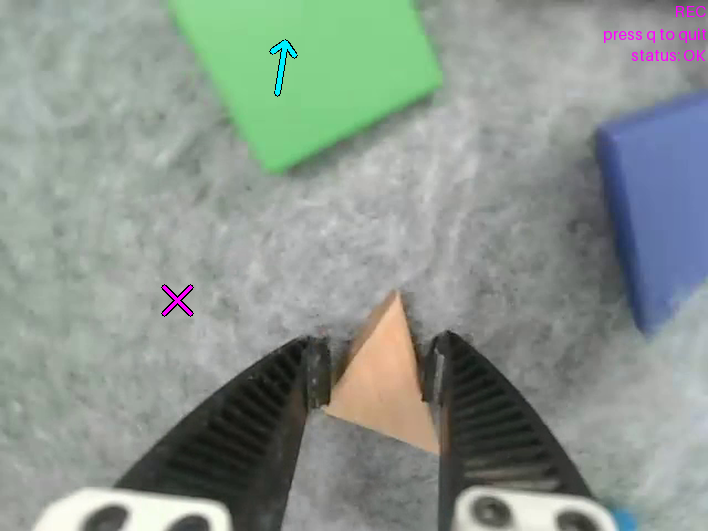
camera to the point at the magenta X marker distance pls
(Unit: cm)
11.8 centimetres.

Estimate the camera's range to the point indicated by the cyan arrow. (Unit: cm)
8.6 centimetres.

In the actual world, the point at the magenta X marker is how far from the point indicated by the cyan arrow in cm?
6.4 centimetres.

